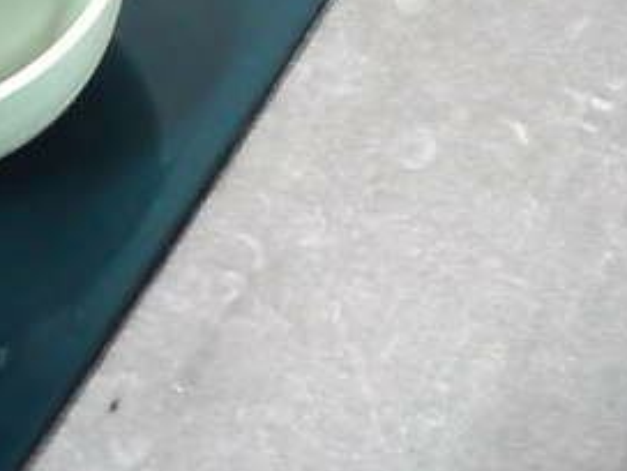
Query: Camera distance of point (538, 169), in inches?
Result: 12.3
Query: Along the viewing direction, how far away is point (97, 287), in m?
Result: 0.277
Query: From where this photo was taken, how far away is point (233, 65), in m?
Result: 0.318
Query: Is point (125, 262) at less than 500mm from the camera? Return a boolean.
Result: True
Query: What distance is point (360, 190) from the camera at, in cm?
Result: 30.6
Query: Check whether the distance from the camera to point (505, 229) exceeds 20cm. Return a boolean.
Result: True
